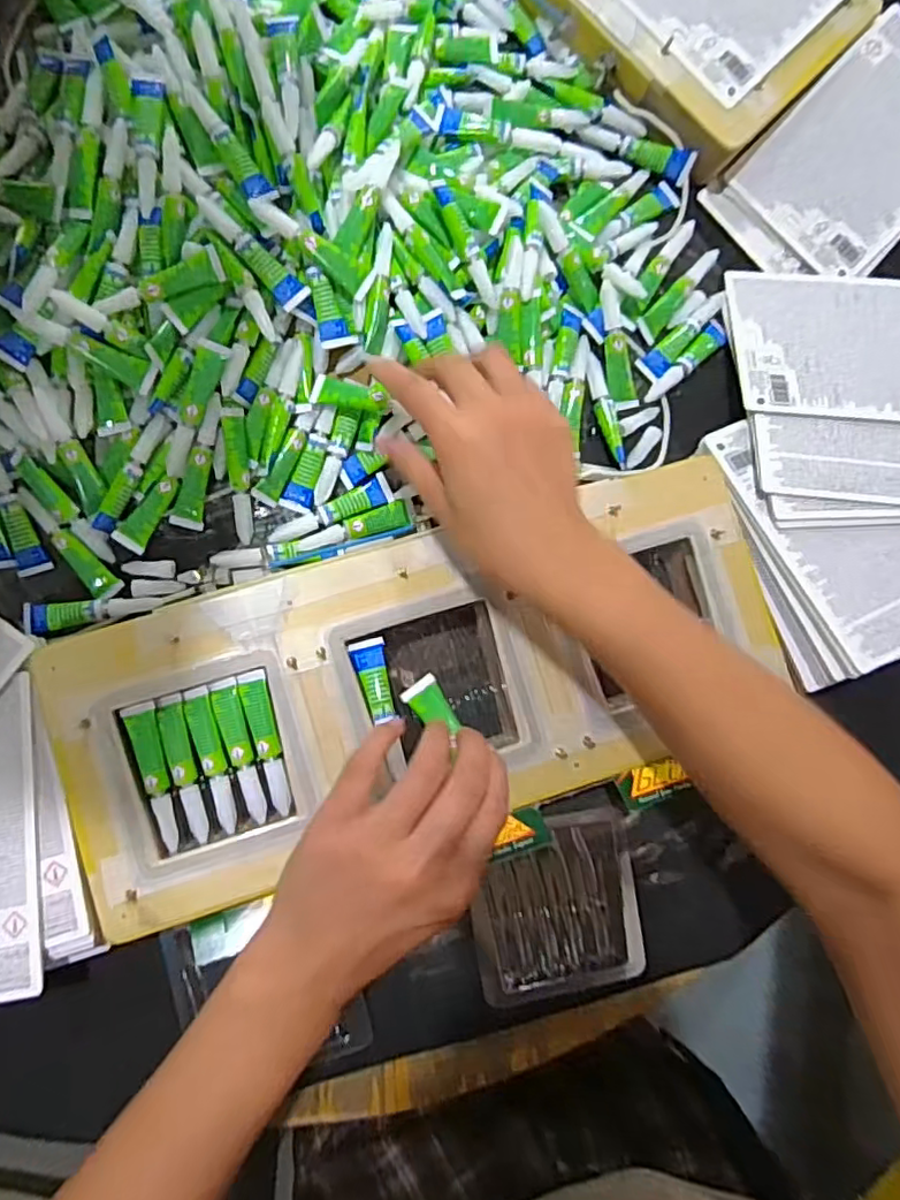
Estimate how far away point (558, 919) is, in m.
0.405
